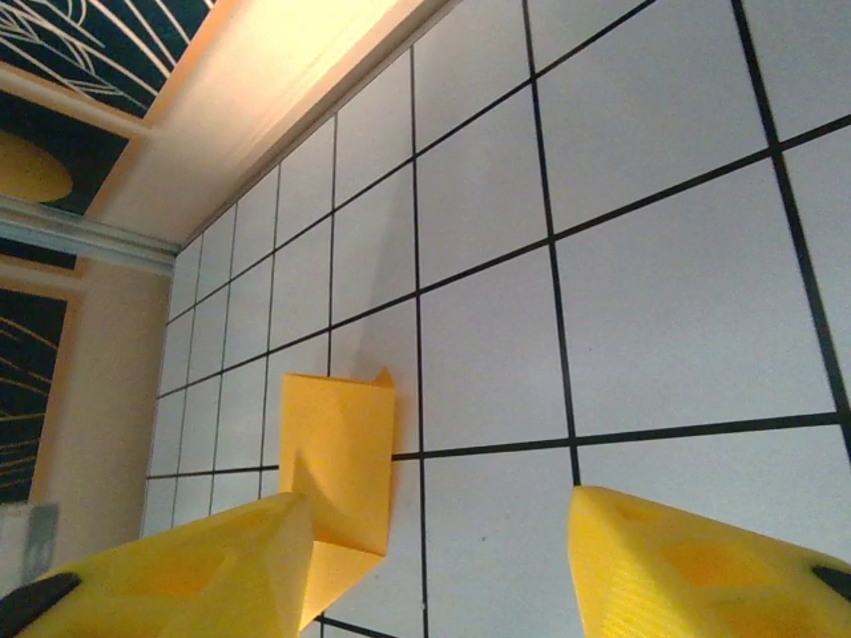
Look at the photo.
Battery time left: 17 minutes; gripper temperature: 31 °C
Question: How far do the fingertips need to slide left or right to match up with the spot at (339, 459)?
Answer: 5.6 centimeters left

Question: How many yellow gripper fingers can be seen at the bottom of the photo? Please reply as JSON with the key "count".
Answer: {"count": 2}

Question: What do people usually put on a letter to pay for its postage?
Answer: A stamp

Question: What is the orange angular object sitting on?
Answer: A pale tiled surface

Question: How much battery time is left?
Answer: There are 17 minutes of battery time left.

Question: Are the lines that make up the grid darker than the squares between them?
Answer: Yes, they're darker.

Question: What's the depth of the spot at (339, 459) in this frame?
Answer: 33.1 centimeters

